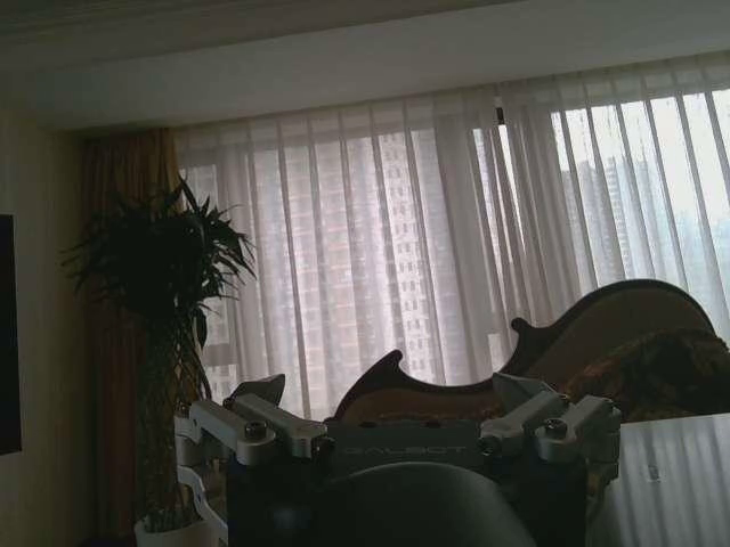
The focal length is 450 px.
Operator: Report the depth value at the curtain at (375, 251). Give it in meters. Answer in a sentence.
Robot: From the lens, the curtain at (375, 251) is about 2.61 m away.
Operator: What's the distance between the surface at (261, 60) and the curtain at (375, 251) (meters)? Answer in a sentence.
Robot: The curtain at (375, 251) lies at a distance from the surface at (261, 60) of about 1.15 m.
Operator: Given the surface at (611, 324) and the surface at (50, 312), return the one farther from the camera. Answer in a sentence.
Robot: Ranking the surface at (611, 324) and the surface at (50, 312) by depth, the farther comes out as the surface at (50, 312).
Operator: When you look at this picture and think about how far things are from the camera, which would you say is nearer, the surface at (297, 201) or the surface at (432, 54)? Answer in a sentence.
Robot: Between the surface at (297, 201) and the surface at (432, 54), the one closer to the camera is the surface at (432, 54).
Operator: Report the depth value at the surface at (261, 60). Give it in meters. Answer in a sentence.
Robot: The surface at (261, 60) appears at a camera distance of 2.01 m.
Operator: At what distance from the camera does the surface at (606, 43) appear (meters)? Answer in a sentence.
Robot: Relative to the camera, the surface at (606, 43) sits at a depth of 2.22 m.
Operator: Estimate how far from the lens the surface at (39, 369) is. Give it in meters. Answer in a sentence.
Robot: From the viewpoint of this photo, the surface at (39, 369) is 2.15 m away.
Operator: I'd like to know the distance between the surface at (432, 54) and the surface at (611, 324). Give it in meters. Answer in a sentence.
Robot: The 3D distance between the surface at (432, 54) and the surface at (611, 324) comes to 1.48 m.
